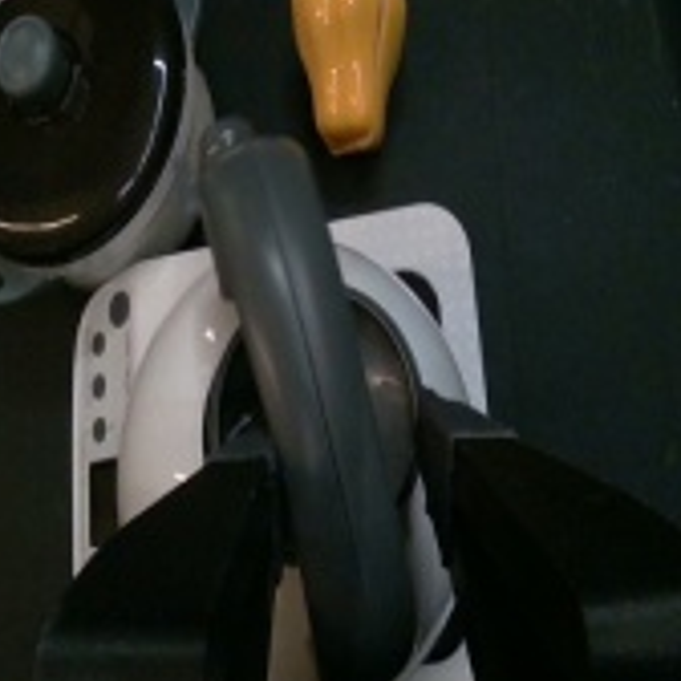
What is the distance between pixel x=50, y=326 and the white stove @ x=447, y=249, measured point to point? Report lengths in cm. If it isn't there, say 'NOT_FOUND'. About 18.8 centimeters apart.
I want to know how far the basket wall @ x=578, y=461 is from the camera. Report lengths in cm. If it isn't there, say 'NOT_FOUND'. NOT_FOUND
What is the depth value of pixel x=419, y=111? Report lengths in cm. Approximately 29.0 centimeters.
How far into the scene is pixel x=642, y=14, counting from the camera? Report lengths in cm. About 28.1 centimeters from the camera.
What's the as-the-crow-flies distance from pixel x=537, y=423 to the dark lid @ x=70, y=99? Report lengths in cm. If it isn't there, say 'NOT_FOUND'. Estimated: 20.5 centimeters.
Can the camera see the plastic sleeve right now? No.
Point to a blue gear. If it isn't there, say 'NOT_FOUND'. NOT_FOUND
